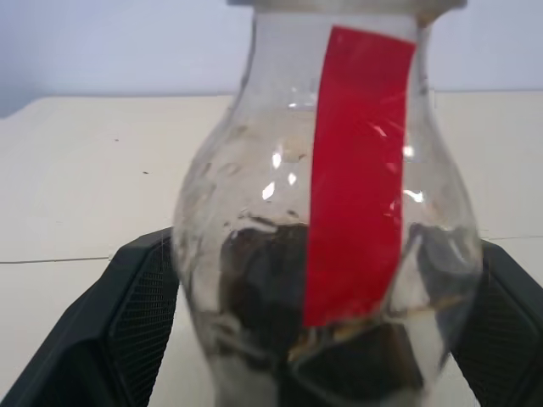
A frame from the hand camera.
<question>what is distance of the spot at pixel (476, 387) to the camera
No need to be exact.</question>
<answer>Approximately 73 millimeters.</answer>
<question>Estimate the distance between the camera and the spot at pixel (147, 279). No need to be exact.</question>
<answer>Approximately 69 millimeters.</answer>
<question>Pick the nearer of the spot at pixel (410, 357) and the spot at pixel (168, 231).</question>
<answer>The spot at pixel (410, 357).</answer>
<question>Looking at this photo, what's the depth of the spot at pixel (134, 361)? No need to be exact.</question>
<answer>Approximately 65 millimeters.</answer>
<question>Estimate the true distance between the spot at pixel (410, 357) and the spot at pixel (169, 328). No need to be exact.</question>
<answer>Approximately 59 millimeters.</answer>
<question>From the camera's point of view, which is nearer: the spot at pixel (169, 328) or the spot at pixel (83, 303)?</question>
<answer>The spot at pixel (83, 303).</answer>
